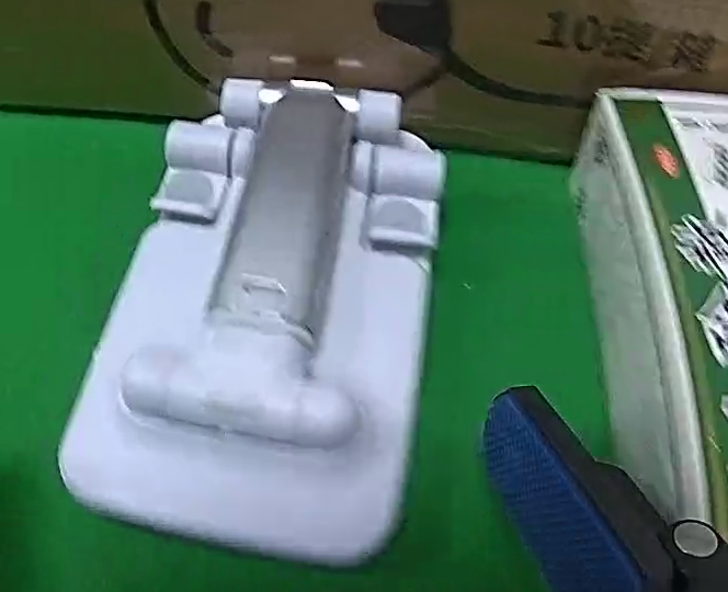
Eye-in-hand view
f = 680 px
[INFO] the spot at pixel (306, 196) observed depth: 14.2 cm.
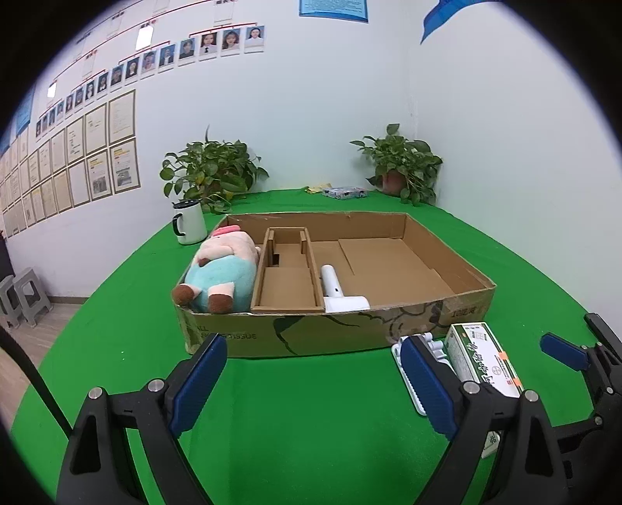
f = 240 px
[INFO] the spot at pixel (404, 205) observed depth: 99.1 cm.
